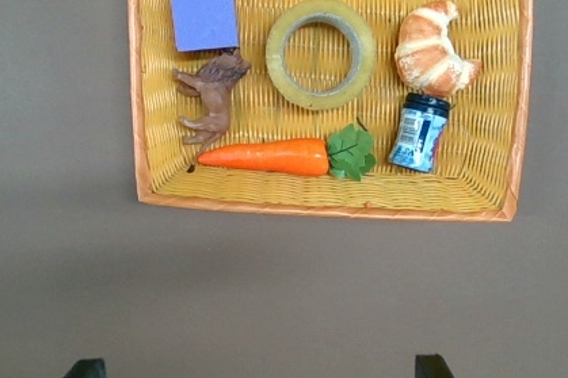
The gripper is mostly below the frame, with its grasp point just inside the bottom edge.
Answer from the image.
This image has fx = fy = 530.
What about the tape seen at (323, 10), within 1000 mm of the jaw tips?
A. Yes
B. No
A
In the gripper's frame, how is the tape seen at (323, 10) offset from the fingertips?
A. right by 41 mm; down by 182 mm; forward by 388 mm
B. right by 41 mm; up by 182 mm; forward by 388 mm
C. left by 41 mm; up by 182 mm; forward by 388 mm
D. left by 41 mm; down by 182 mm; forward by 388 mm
B
